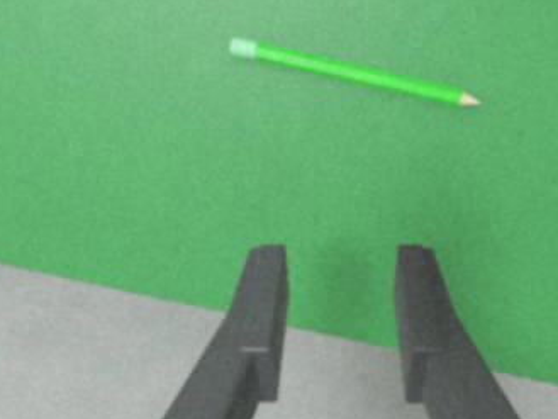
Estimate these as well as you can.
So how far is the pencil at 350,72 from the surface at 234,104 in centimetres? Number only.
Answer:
6.1
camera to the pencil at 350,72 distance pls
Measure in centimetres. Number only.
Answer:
23.3
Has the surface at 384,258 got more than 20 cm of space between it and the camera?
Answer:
yep
